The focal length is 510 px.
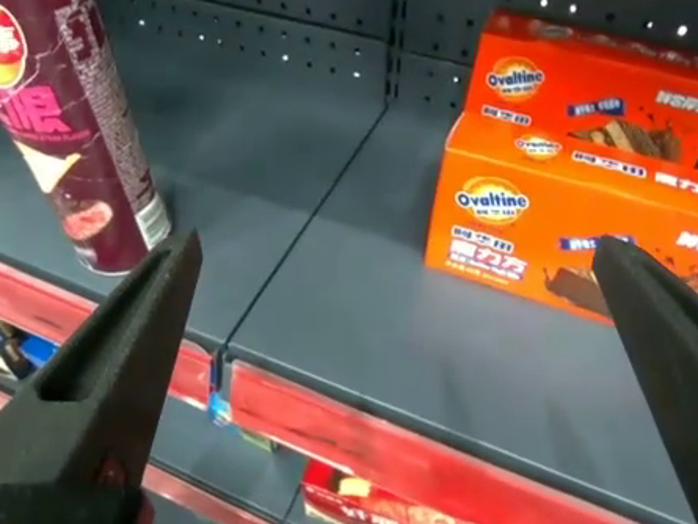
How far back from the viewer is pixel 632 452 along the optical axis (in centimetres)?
26.7

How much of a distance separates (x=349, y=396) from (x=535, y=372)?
11.0 centimetres

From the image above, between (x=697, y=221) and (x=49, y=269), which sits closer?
(x=697, y=221)

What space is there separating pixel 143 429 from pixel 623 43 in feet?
1.284

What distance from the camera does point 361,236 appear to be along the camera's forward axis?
0.365 metres

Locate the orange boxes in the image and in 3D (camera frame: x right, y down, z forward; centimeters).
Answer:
[603,217], at (13.6, -2.4, 26.7)

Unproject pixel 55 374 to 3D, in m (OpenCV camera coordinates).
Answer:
(-0.046, 0.018, 0.082)

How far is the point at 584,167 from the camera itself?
26.4 centimetres

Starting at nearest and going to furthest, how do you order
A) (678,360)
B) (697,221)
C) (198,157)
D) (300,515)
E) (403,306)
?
(678,360) → (697,221) → (403,306) → (198,157) → (300,515)

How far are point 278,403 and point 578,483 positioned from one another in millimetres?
165

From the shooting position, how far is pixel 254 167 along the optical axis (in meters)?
0.414

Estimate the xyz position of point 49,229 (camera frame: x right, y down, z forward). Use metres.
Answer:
(-0.211, -0.023, 0.371)

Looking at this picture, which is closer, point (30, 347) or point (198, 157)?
point (198, 157)

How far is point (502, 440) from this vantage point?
0.271m

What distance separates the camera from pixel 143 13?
1.662 feet

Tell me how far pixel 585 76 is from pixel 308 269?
0.236 meters

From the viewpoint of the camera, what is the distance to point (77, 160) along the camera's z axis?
0.273 meters

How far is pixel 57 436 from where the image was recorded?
72 mm
